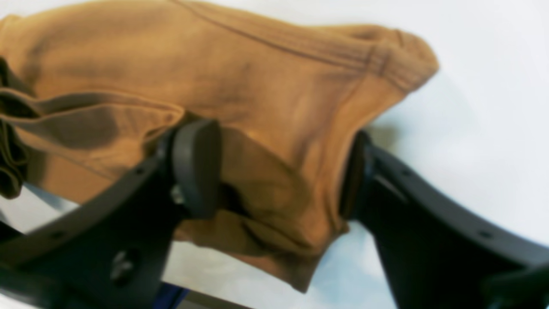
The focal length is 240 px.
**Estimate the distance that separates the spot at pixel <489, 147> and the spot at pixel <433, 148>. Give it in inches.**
Close to 0.9 inches.

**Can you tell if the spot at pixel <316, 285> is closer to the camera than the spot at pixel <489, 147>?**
no

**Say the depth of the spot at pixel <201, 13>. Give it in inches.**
The spot at pixel <201, 13> sits about 3.6 inches away.

